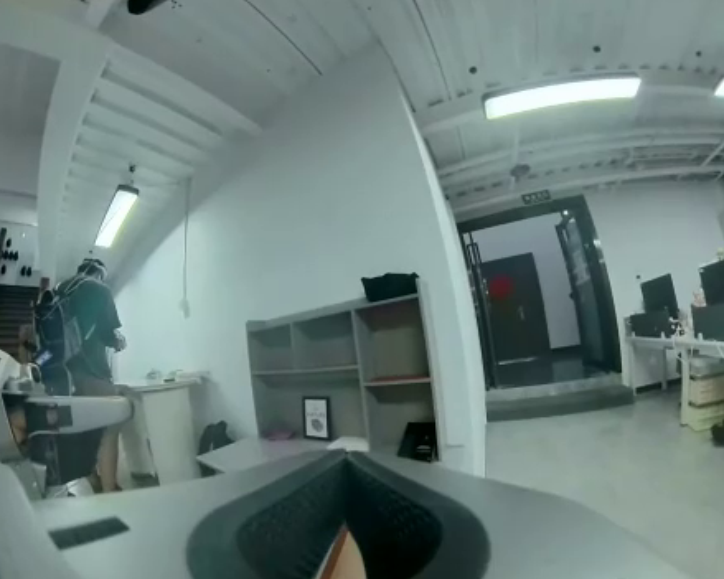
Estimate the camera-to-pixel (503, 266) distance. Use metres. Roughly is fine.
3.6 metres.
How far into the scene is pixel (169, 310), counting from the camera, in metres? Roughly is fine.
Depth: 1.8 metres.
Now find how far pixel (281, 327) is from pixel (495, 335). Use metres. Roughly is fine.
Best guess: 3.5 metres.
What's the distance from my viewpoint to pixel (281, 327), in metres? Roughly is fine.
Depth: 1.2 metres.
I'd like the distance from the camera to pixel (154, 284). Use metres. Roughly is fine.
Maybe 2.1 metres.
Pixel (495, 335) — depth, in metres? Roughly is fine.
Its depth is about 3.6 metres.
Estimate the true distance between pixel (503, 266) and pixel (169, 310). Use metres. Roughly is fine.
Approximately 4.3 metres.
